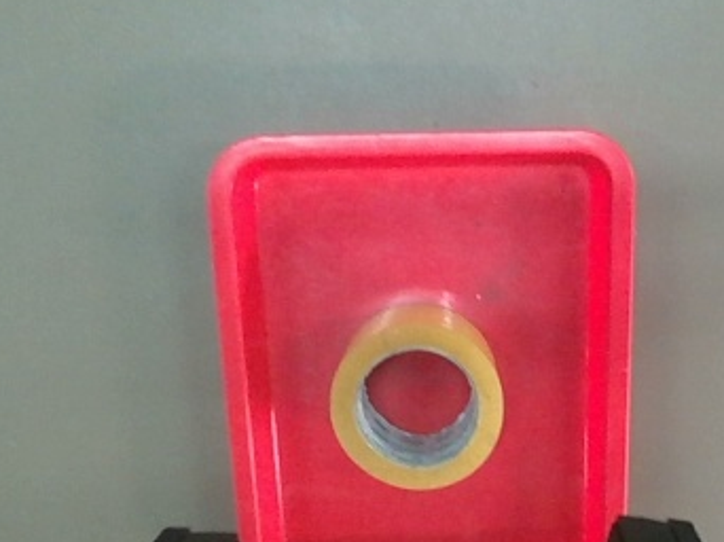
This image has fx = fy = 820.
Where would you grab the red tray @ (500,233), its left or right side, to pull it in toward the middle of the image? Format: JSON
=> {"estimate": "left"}
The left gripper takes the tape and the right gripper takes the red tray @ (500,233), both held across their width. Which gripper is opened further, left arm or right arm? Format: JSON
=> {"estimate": "right arm"}
